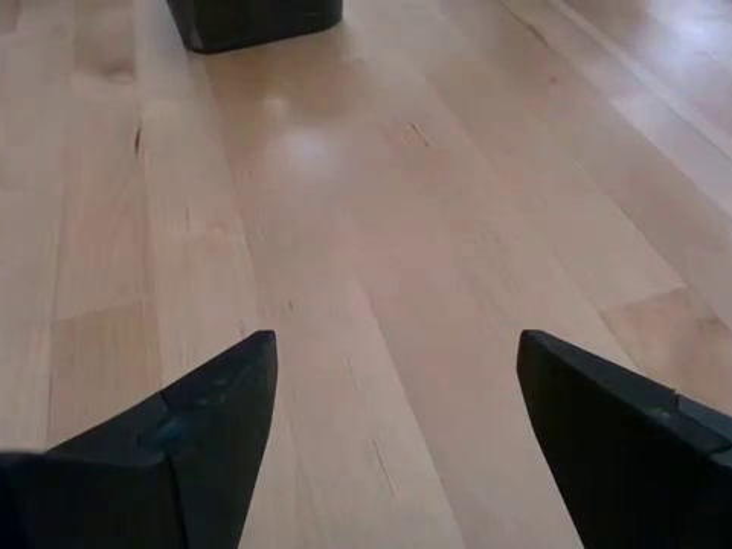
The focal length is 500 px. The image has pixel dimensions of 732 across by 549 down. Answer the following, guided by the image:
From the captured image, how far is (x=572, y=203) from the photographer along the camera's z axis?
26.1 cm

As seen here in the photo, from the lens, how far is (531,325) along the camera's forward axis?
21.7 centimetres

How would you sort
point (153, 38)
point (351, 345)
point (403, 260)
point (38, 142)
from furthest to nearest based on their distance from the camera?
1. point (153, 38)
2. point (38, 142)
3. point (403, 260)
4. point (351, 345)

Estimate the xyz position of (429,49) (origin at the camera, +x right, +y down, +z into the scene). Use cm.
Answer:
(4.5, -16.0, 35.3)

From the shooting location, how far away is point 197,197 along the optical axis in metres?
0.266

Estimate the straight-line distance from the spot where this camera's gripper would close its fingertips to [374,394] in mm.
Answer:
94

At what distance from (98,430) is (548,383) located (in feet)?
0.258

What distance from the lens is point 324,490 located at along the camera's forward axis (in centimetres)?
17.6

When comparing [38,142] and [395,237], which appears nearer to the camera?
[395,237]

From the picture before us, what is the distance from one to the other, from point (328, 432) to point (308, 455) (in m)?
0.011

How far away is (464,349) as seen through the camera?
0.210 meters

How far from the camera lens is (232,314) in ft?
0.725

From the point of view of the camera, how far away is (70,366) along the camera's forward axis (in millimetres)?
206

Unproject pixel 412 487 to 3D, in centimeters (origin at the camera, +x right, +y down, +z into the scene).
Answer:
(1.7, 7.6, 17.7)

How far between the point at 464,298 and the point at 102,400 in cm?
16.0

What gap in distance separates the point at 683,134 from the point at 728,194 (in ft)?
0.161

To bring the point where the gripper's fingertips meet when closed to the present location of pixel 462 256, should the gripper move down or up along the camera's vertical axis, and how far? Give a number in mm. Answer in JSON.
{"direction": "up", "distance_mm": 27}

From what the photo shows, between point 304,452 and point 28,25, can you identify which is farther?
point 28,25

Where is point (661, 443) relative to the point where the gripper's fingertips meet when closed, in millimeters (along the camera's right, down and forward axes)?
(33, 4, -42)

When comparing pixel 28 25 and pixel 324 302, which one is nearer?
pixel 324 302

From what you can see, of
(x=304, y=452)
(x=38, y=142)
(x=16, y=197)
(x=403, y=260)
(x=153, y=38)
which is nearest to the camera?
(x=304, y=452)

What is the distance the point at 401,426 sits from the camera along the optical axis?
19.1 cm

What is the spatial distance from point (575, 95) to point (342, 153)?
0.512ft

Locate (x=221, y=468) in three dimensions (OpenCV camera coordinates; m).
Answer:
(-0.022, 0.029, 0.073)

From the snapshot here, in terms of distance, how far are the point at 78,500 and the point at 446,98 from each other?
31.5 cm

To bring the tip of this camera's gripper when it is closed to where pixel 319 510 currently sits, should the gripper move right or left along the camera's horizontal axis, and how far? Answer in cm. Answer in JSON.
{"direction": "left", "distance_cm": 2.3}

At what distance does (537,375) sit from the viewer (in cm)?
10.3
